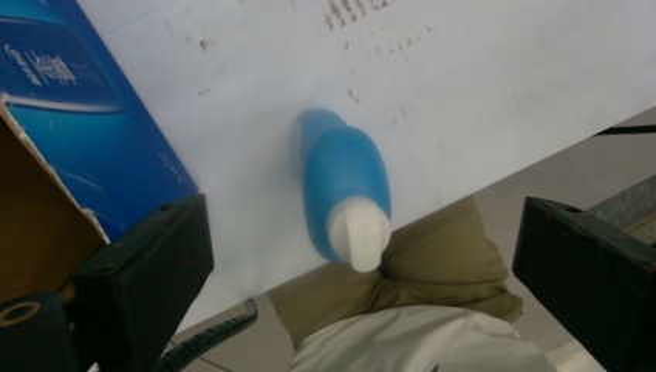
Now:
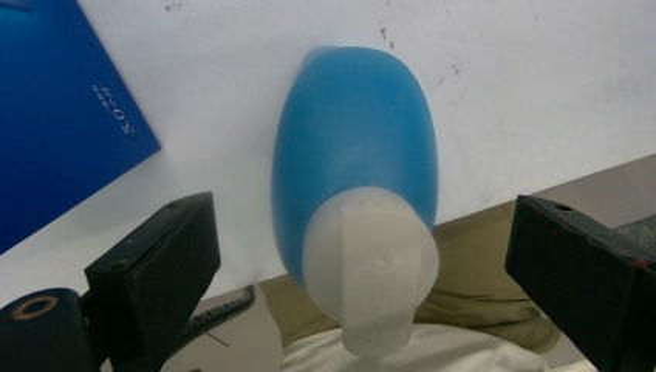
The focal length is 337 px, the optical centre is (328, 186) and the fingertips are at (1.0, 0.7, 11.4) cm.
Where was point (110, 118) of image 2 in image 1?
[170, 174]
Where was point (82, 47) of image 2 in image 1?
[147, 127]
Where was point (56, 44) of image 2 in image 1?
[137, 128]
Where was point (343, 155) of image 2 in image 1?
[340, 178]
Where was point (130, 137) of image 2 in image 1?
[182, 185]
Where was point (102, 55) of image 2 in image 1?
[156, 129]
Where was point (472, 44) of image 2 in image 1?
[413, 94]
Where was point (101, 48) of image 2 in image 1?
[154, 125]
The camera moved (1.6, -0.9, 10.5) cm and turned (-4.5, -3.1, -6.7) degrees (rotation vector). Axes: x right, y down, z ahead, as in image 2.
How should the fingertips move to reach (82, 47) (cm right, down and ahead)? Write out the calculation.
In image 1: (147, 127)
Lens distortion: small
With the camera's turn undone = (147, 127) rotated by (4.5, 3.1, 6.7) degrees = (176, 82)
Parallax in x = 176 - 82 = 94 px
Pixels from centre = 176 - 328 = -152 px
Depth = (focal length * move right - pixels from centre * move ahead) / parallax = (337 * 1.6 - (-152) * 10.5) / 94 = (539.2 - (-1596)) / 94 = 2135.2 / 94 = 22.7 cm
Right of the camera ≈ -16.7 cm
Down from the camera ≈ -9.5 cm
From the fingertips = (right, down, depth) - fingertips = (-16.7, -9.5, 22.7) - (1.0, 0.7, 11.4) = (-17.7, -10.2, 11.3) cm
Between the fingers? no
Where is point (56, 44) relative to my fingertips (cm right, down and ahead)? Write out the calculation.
In image 1: (137, 128)
Lens distortion: small
With the camera's turn undone = (137, 128) rotated by (4.5, 3.1, 6.7) degrees = (166, 82)
Parallax in x = 166 - 56 = 110 px
Pixels from centre = 166 - 328 = -162 px
Depth = (focal length * move right - pixels from centre * move ahead) / parallax = (337 * 1.6 - (-162) * 10.5) / 110 = (539.2 - (-1701)) / 110 = 2240.2 / 110 = 20.4 cm
Right of the camera ≈ -16.6 cm
Down from the camera ≈ -8.7 cm
From the fingertips = (right, down, depth) - fingertips = (-16.6, -8.7, 20.4) - (1.0, 0.7, 11.4) = (-17.6, -9.4, 9.0) cm
Between the fingers? no
